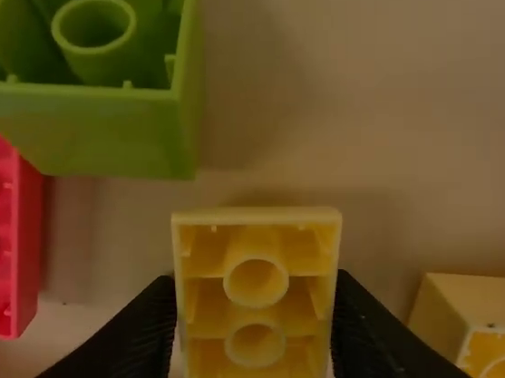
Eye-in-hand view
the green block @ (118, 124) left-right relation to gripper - left
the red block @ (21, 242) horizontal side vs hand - left
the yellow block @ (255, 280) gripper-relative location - right: 0.0 inches, then up: 0.5 inches, then back: 0.4 inches
